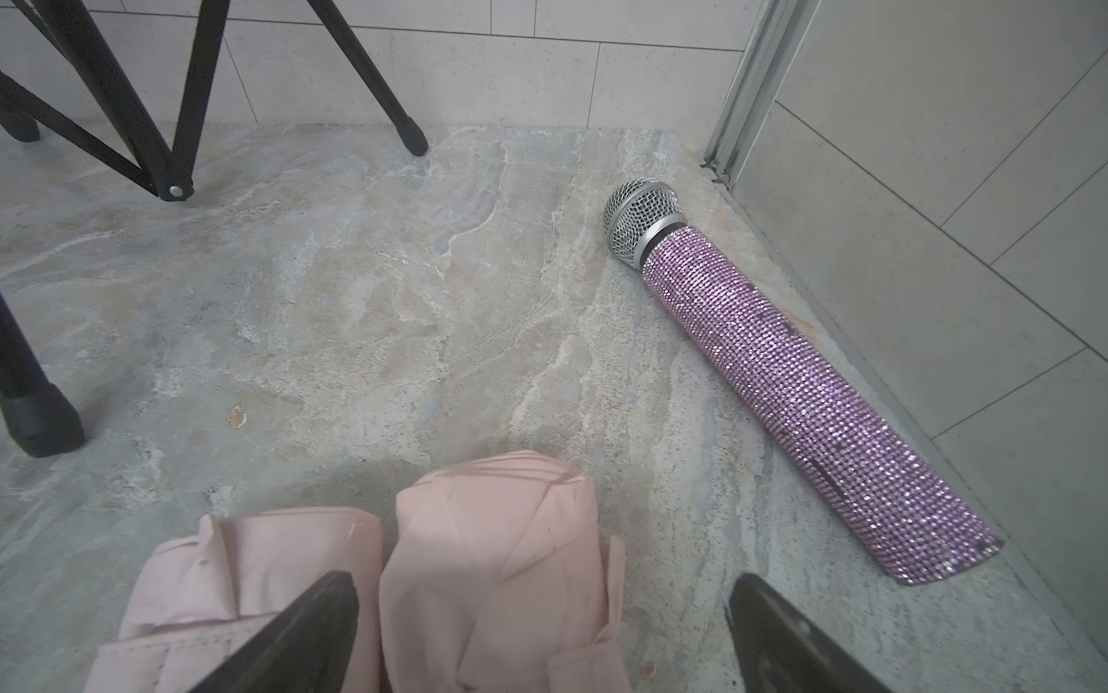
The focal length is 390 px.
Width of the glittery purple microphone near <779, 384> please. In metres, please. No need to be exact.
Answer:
0.04 m.
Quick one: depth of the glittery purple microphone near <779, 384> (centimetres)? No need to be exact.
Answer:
18 cm.
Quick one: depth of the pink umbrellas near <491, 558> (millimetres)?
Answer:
115 mm.
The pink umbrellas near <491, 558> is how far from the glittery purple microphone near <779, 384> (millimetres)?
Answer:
150 mm.
